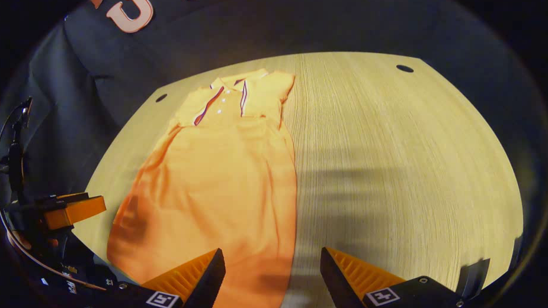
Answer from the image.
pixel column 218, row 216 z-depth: 206mm.
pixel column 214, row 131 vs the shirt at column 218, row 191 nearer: The shirt at column 218, row 191.
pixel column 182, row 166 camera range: 280mm.
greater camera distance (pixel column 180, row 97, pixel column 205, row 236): Pixel column 180, row 97.
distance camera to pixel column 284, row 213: 196mm.
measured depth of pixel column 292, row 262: 158mm.
